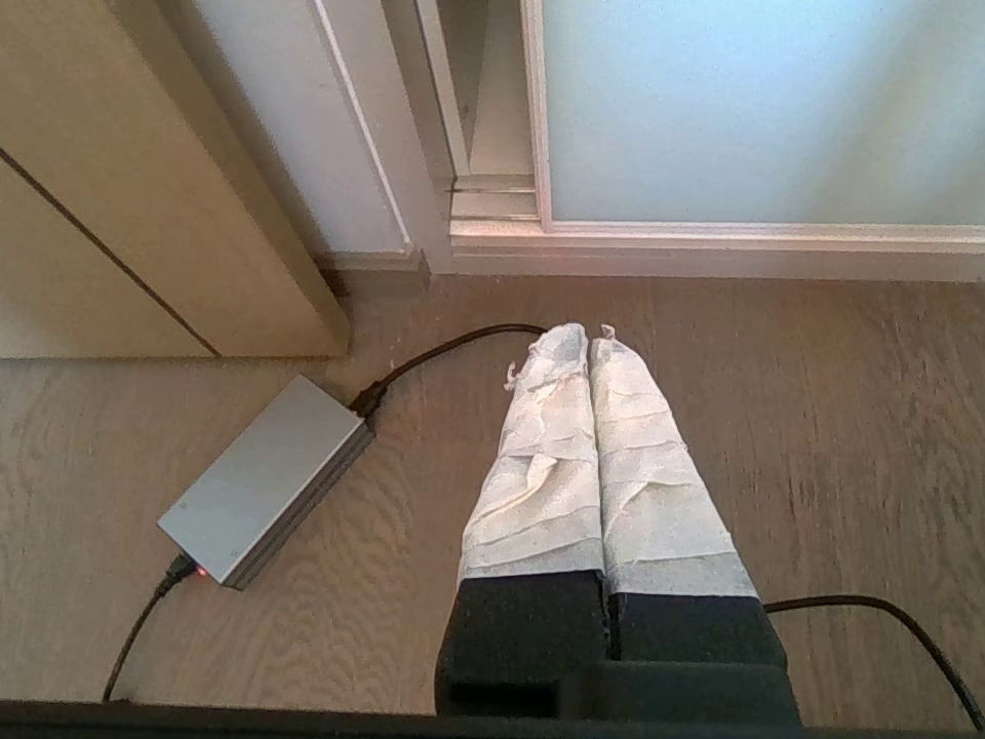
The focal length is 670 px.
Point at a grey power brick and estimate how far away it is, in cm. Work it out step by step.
Position in the image: (265, 478)
Endpoints: (194, 563), (335, 399)
Size in pixels = √((335 - 194)² + (563 - 399)²) = 216 px
Real size ≈ 21.5 cm
Distance = focal length · real size / size in pixels = 670 · 21.5 / 216 = 66.7 cm
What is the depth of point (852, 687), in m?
0.642
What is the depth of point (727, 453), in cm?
74.6
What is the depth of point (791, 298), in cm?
82.2
